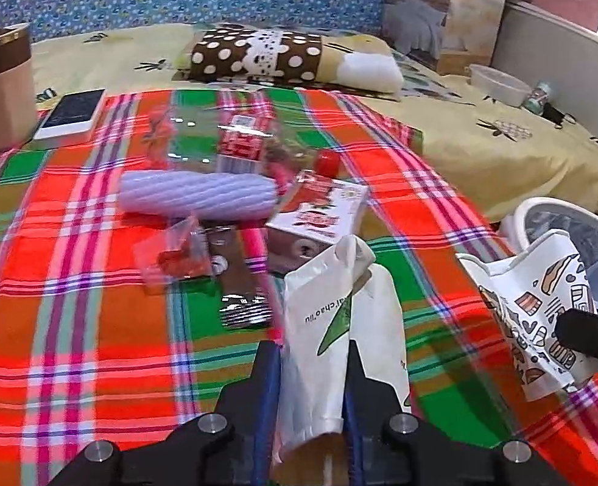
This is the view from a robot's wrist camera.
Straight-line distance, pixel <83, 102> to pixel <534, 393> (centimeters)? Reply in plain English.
It comes to 52.0 cm.

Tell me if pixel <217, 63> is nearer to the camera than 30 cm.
No.

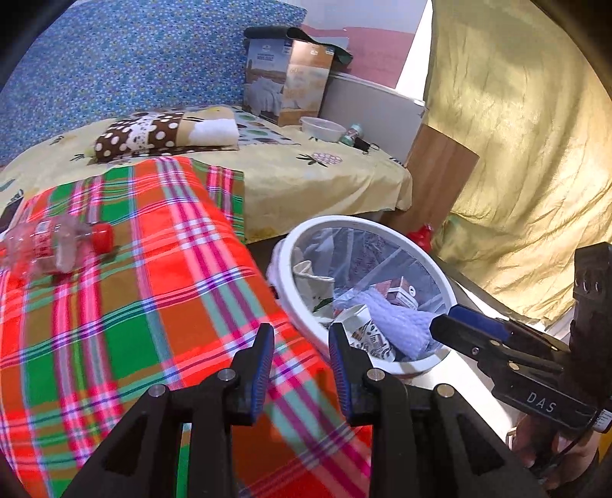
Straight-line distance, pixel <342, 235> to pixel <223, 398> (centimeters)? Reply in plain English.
It comes to 31.4 cm.

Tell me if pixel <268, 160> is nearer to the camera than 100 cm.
Yes.

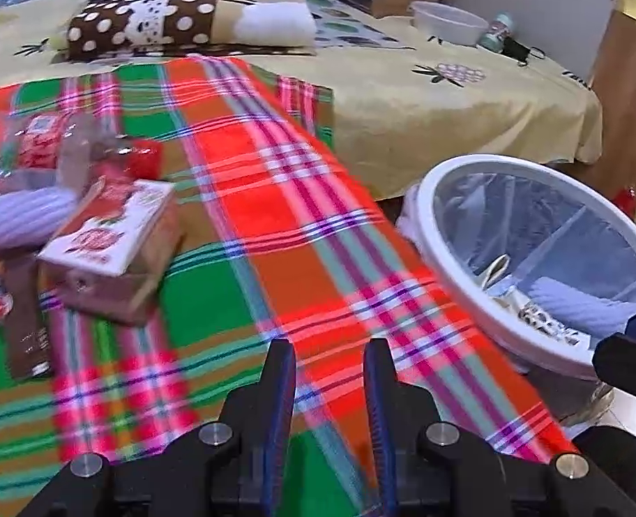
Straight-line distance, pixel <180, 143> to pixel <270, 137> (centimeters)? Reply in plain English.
It comes to 7.1 cm.

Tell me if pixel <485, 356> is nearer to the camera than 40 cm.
Yes.

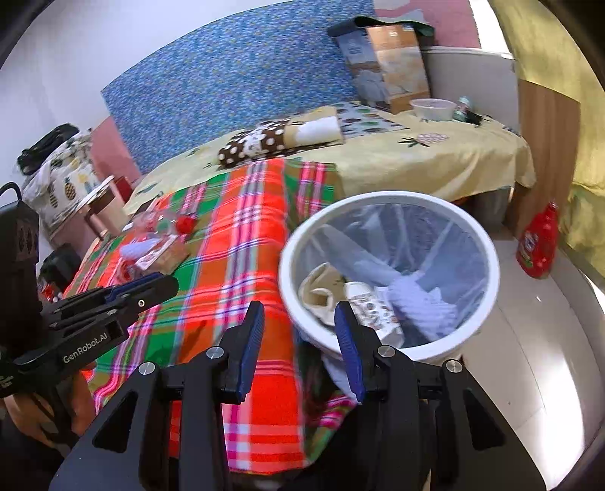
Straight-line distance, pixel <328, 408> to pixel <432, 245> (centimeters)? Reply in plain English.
It comes to 25.7 cm.

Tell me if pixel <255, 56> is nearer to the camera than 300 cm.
Yes.

